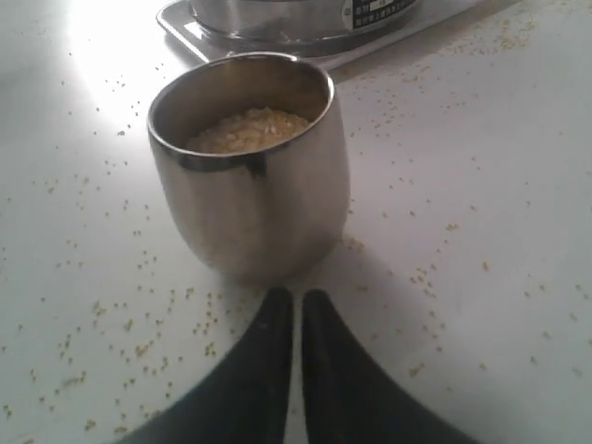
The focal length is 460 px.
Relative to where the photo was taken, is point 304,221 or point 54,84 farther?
point 54,84

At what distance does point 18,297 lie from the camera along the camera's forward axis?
215mm

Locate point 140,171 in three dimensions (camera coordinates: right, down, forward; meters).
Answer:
(-0.091, -0.029, 0.270)

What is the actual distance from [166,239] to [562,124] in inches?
8.58

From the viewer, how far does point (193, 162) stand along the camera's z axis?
0.146 m

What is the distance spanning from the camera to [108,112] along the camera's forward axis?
32.3cm

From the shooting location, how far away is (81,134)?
30.7cm

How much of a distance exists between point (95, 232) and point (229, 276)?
0.301 ft

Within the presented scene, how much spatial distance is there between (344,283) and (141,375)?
87 millimetres

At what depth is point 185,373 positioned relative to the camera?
178 millimetres

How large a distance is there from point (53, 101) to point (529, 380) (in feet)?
1.147

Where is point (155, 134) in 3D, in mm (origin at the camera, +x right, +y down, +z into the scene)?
(-47, -30, 156)

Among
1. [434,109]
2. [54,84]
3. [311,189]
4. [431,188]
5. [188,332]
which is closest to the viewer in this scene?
[311,189]

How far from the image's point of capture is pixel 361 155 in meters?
0.254

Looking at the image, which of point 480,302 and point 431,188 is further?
point 431,188

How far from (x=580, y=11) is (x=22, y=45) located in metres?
0.476

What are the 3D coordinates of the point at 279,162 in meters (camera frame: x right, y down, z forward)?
(-0.005, -0.019, 0.147)

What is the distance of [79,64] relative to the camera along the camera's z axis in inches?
15.17

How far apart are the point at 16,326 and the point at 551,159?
10.31 inches

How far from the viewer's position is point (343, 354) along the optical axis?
10.0cm

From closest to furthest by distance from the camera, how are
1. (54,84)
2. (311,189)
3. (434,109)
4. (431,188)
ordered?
(311,189), (431,188), (434,109), (54,84)

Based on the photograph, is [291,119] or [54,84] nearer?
[291,119]

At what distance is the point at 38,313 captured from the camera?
0.680ft
